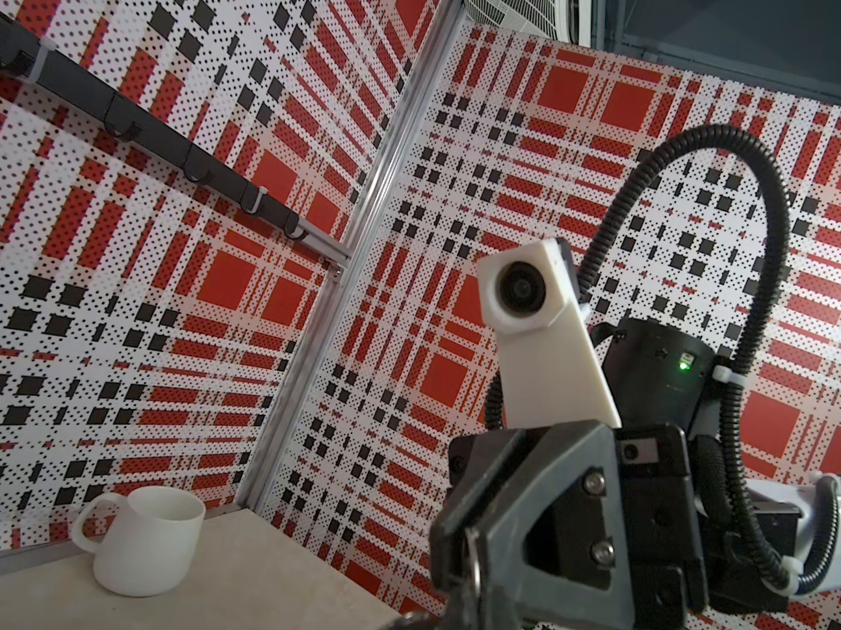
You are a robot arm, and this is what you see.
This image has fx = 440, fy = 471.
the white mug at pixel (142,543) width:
0.14 metres.
